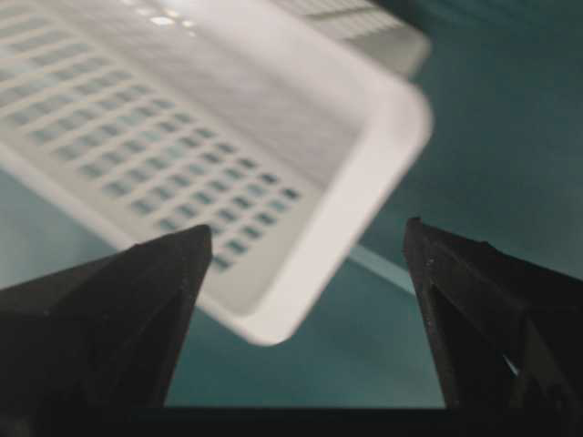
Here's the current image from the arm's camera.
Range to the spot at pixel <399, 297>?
About 365 mm from the camera.
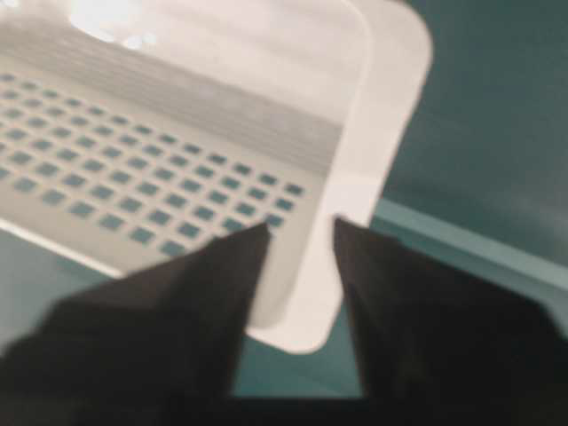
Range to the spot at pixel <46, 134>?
About 293 mm from the camera.
